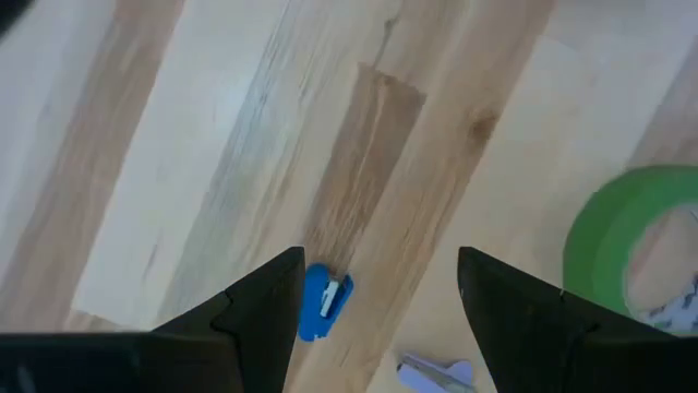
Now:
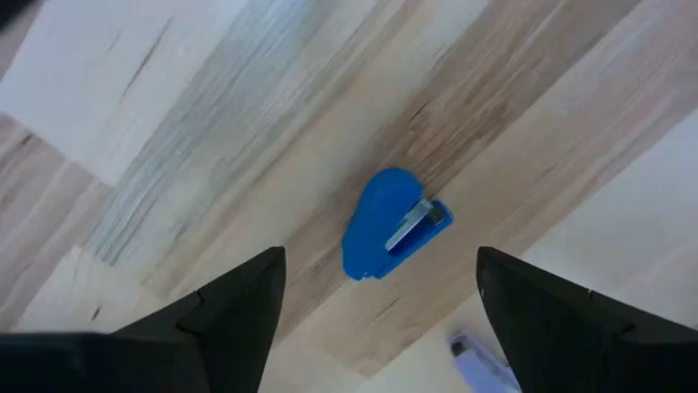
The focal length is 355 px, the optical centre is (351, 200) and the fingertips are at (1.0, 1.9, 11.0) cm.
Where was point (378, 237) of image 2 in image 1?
[314, 311]
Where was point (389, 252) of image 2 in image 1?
[325, 317]
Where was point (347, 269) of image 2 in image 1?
[305, 336]
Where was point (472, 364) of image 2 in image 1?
[413, 375]
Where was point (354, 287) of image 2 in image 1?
[318, 347]
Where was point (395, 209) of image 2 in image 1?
[319, 289]
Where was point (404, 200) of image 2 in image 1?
[320, 284]
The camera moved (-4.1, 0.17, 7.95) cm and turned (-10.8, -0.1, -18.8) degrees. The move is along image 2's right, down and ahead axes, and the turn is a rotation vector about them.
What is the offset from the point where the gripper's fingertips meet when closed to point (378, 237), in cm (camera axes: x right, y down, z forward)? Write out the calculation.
In image 1: (314, 311)
Lens distortion: small
Corrected for the turn = (314, 311) rotated by (10.8, 0.1, 18.8) degrees = (294, 225)
Disparity in x = 294 - 378 = -84 px
Pixels from centre = 294 - 351 = -57 px
Depth = (focal length * move right - pixels from centre * move ahead) / disparity = (355 * (-4.1) - (-57) * 7.95) / (-84) = (-1455.5 - (-453.15)) / (-84) = -1002.35 / (-84) = 11.9 cm
Right of the camera = (x - centre x) * depth / focal length = (378 - 351) * 11.9 / 355 = 0.9 cm
Down from the camera = (y - centre y) * depth / focal length = (237 - 200) * 11.9 / 355 = 1.2 cm
From the fingertips = (right, down, depth) - fingertips = (0.9, 1.2, 11.9) - (1.0, 1.9, 11.0) = (-0.1, -0.7, 0.9) cm
Would closing now pinch that exact spot? maybe
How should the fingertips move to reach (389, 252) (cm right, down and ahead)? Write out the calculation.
In image 1: (325, 317)
Lens distortion: small
Corrected for the turn = (325, 317) rotated by (10.8, 0.1, 18.8) degrees = (302, 234)
Disparity in x = 302 - 389 = -87 px
Pixels from centre = 302 - 351 = -49 px
Depth = (focal length * move right - pixels from centre * move ahead) / disparity = (355 * (-4.1) - (-49) * 7.95) / (-87) = (-1455.5 - (-389.55)) / (-87) = -1065.95 / (-87) = 12.3 cm
Right of the camera = (x - centre x) * depth / focal length = (389 - 351) * 12.3 / 355 = 1.3 cm
Down from the camera = (y - centre y) * depth / focal length = (252 - 200) * 12.3 / 355 = 1.8 cm
From the fingertips = (right, down, depth) - fingertips = (1.3, 1.8, 12.3) - (1.0, 1.9, 11.0) = (0.3, -0.1, 1.3) cm
Would closing now pinch that exact spot? maybe
